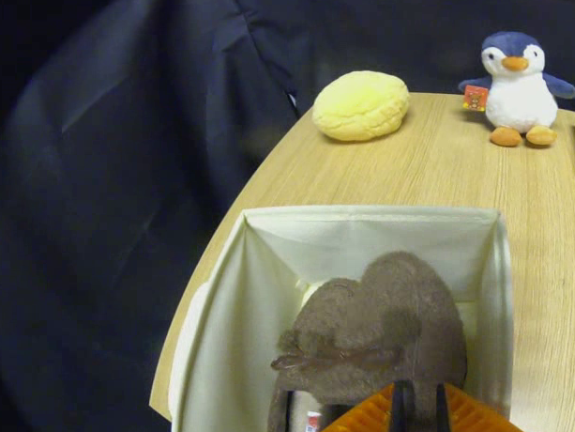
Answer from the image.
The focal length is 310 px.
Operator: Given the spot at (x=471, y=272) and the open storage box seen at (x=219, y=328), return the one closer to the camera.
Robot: spot at (x=471, y=272)
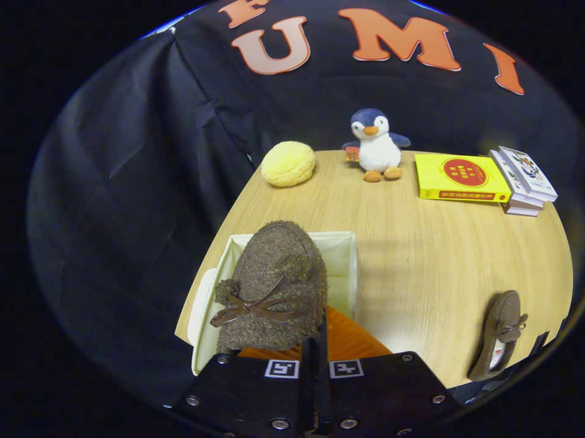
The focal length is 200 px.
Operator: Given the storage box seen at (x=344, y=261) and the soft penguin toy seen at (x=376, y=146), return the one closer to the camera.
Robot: storage box
